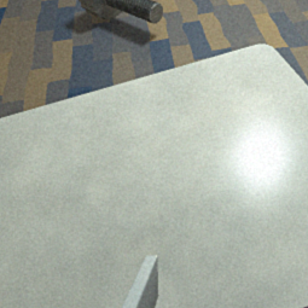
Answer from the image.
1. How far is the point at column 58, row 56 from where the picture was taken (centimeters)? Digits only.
34.6
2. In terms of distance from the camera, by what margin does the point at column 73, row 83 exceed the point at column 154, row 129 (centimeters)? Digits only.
4.4
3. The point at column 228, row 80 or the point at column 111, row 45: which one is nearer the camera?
point at column 228, row 80
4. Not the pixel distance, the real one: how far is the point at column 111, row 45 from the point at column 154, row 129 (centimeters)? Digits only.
11.7
